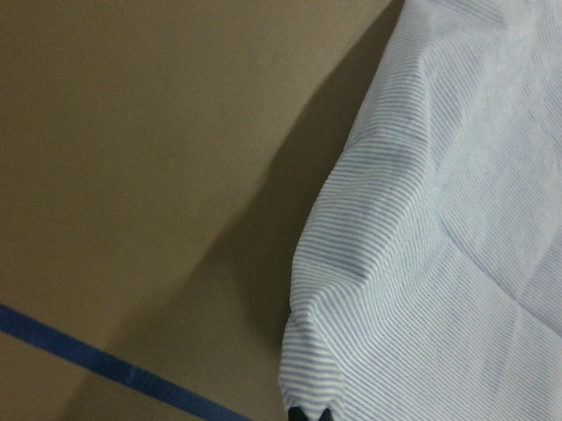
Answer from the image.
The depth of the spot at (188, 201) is 20.2cm.
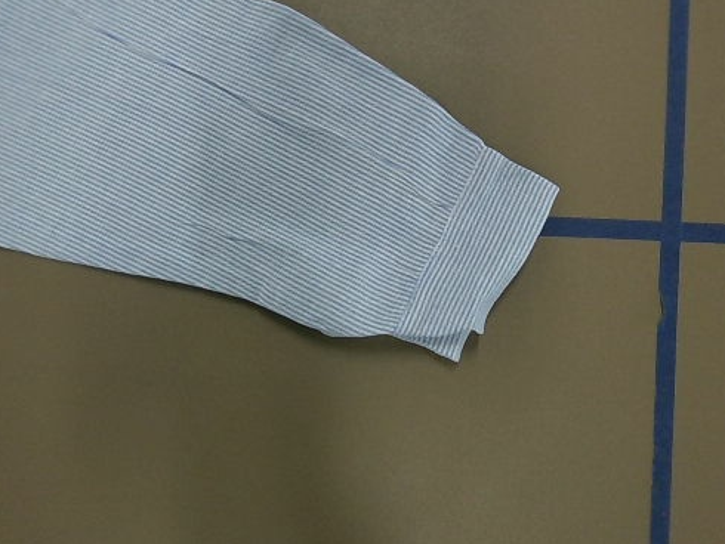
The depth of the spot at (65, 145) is 34.7cm.
